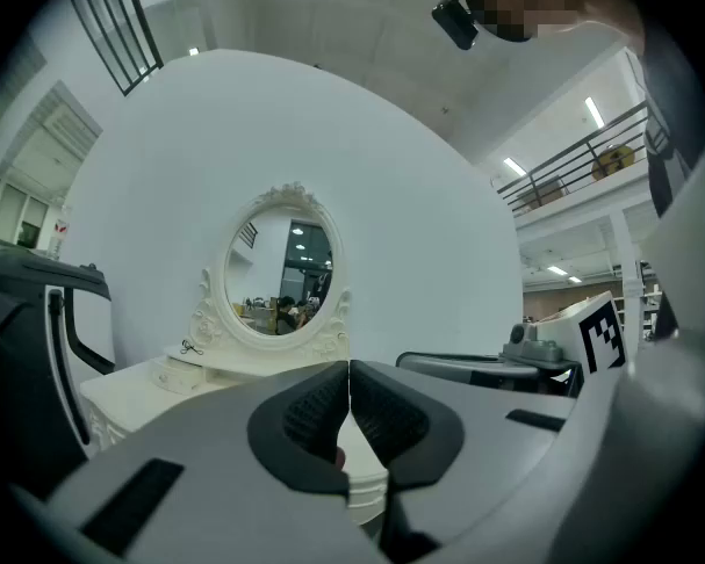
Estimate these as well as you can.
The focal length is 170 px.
How distant is the spot at <373, 226> from the spot at <398, 264>, in centimeters? 21.2
Let me know whether the spot at <373, 202> is farther from the camera than 40 cm. Yes.
Say whether the spot at <217, 224> is located less than 50 cm from the camera that shot this. No.
Estimate depth: the spot at <189, 196>. In centimeters, please. 60.1
Give me the range from the camera to the spot at <373, 226>. In centimeters, please. 79.6
How far is the spot at <386, 204> from the spot at <373, 202>, in centimeters? 6.9
I'd like the distance from the camera to the spot at <242, 130>. In centimeters, please. 68.9
